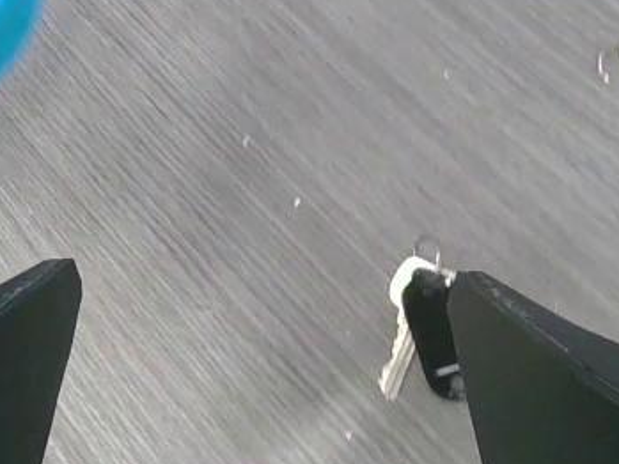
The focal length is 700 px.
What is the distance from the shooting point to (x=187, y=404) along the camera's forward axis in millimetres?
275

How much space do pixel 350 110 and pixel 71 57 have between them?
0.430ft

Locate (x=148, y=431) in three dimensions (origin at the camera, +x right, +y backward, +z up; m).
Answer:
(-0.064, -0.276, -0.079)

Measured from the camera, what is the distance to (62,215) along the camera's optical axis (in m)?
0.297

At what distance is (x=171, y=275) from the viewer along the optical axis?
0.932 feet

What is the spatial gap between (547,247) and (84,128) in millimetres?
198

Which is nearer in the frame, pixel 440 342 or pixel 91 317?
pixel 440 342

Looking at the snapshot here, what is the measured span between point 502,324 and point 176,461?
189 mm

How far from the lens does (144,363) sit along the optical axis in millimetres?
280

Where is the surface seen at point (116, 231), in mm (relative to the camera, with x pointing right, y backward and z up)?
(-82, -291, 0)

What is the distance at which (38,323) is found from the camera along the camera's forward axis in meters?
0.126

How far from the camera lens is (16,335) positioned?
11.6cm

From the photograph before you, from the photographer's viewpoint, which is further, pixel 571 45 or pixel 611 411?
pixel 571 45

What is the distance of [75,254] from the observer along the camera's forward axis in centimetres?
29.3

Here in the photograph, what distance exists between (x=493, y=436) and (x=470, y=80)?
0.590 ft

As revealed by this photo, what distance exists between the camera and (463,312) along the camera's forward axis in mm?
144

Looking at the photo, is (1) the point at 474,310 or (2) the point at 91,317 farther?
(2) the point at 91,317

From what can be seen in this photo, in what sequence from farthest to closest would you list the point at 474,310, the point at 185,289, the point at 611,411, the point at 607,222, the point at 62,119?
the point at 62,119 > the point at 185,289 > the point at 607,222 > the point at 474,310 > the point at 611,411

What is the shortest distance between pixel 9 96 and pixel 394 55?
0.175 meters

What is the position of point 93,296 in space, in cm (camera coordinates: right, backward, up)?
(-9.1, -28.9, -2.7)

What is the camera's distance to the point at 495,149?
26.9cm

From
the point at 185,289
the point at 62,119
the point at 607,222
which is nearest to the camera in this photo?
the point at 607,222

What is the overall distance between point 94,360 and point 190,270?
55mm
